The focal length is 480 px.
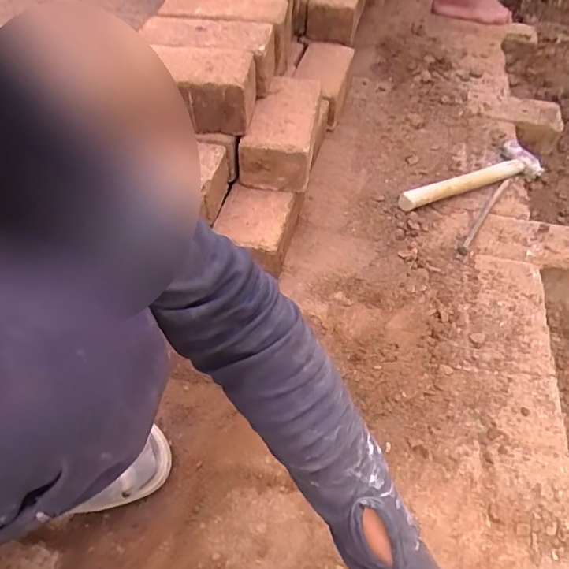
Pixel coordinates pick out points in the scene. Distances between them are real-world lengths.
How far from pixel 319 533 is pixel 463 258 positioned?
480 mm

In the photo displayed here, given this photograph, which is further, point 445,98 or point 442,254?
point 445,98

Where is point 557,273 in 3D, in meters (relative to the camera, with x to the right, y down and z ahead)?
(0.461, -0.018, 0.811)

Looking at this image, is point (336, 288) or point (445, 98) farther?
point (445, 98)

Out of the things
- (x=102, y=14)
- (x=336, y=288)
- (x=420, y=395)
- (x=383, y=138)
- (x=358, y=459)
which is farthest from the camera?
(x=102, y=14)

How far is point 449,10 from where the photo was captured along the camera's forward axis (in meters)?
1.41

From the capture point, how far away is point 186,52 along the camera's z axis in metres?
0.69

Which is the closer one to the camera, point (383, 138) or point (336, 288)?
point (336, 288)

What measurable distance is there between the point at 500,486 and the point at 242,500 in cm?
29.8

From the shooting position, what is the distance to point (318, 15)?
3.514 feet

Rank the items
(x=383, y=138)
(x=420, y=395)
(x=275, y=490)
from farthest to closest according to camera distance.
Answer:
1. (x=383, y=138)
2. (x=420, y=395)
3. (x=275, y=490)

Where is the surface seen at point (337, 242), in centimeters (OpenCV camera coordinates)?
(8.9, -7.1, 80.7)

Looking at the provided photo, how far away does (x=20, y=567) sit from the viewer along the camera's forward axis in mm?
497

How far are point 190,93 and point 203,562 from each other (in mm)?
579

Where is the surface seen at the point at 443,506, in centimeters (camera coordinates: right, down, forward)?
(17.9, 25.0, 54.1)

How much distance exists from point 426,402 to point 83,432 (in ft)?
1.68

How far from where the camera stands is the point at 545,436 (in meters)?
0.60

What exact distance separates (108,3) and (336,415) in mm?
1581

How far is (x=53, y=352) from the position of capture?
0.607 ft

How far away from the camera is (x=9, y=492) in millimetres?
182

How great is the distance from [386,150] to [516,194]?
25.9cm

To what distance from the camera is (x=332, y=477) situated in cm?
31.2

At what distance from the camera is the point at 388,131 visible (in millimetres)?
1014
